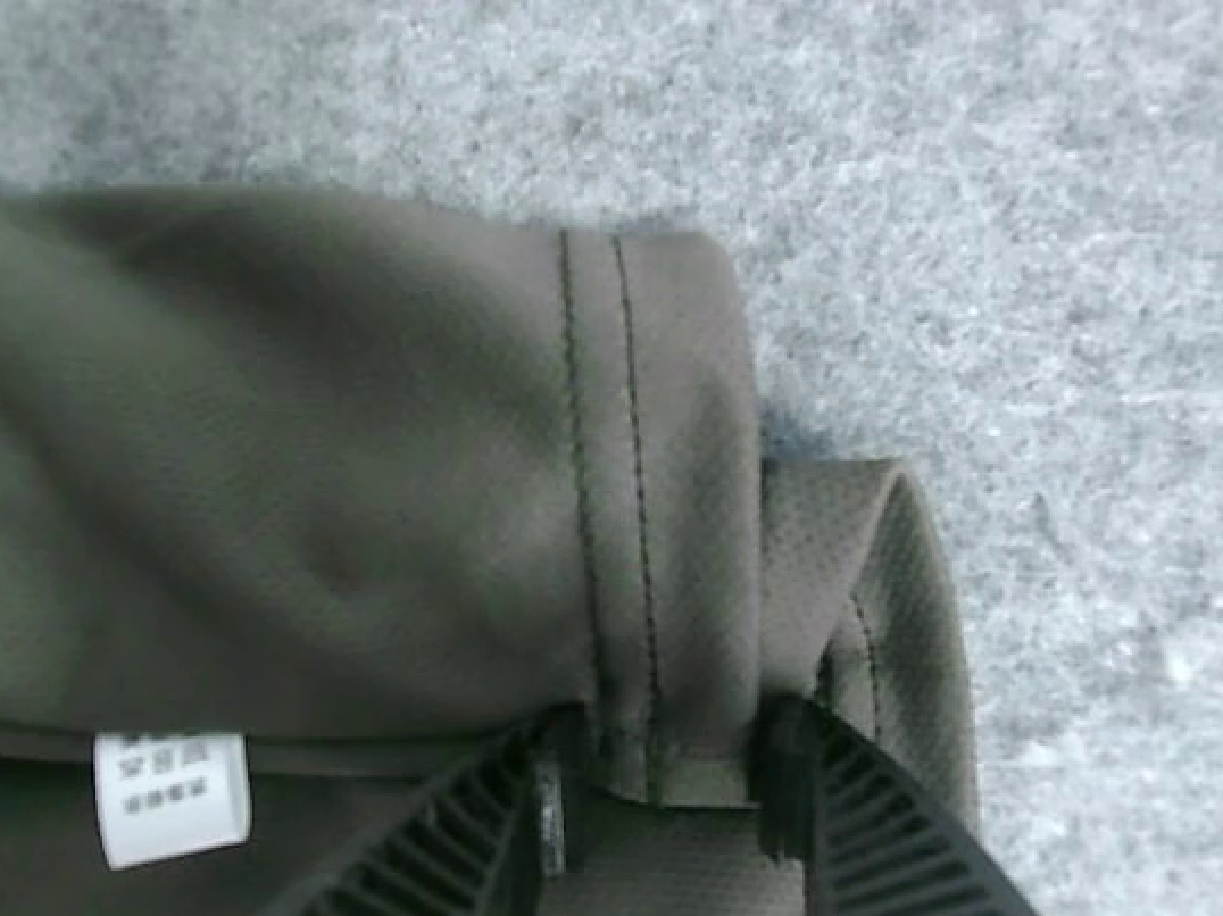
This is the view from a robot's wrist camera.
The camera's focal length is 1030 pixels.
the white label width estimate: 1.6 cm.
